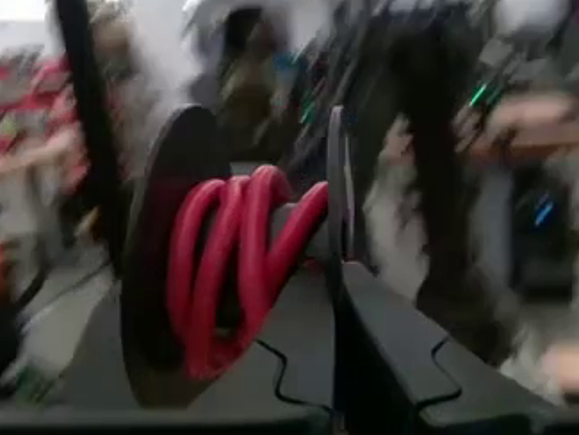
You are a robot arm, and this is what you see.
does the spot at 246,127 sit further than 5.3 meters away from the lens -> no
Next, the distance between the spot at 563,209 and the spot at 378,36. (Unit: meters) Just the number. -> 2.36
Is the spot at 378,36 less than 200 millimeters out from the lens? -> no
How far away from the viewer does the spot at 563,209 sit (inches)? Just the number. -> 97
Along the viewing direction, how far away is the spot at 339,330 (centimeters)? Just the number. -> 8
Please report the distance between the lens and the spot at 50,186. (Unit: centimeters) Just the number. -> 377
